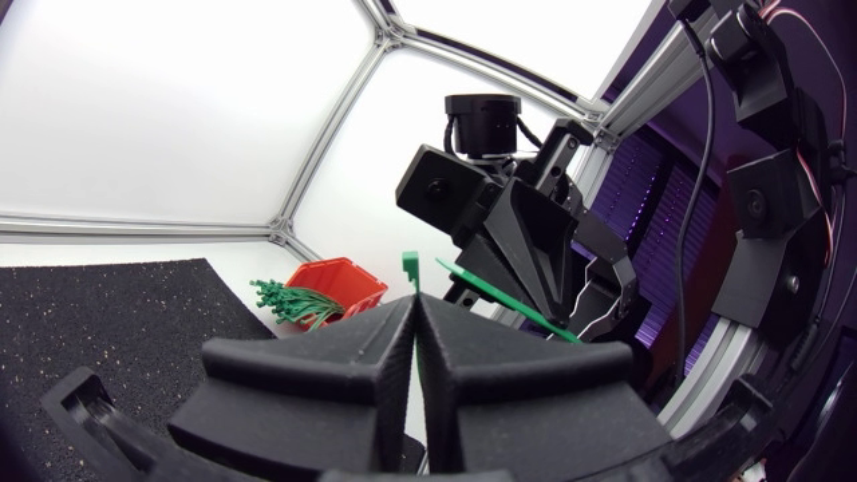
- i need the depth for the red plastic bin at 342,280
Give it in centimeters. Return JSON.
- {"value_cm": 74.6}
